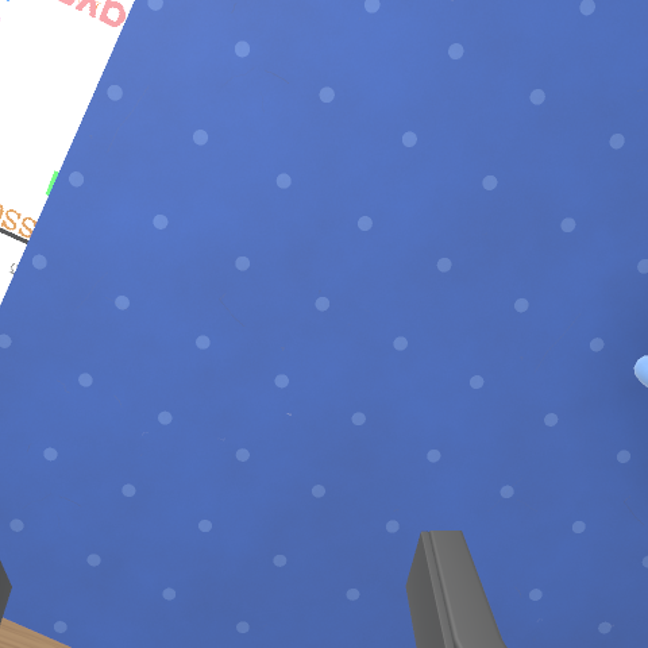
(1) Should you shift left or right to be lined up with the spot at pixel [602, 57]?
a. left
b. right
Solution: b. right
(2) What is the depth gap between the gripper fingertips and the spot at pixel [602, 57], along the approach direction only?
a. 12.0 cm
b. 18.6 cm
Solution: b. 18.6 cm
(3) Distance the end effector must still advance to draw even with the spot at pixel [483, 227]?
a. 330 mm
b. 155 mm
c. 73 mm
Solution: b. 155 mm
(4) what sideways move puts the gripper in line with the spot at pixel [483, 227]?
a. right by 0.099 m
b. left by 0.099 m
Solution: a. right by 0.099 m
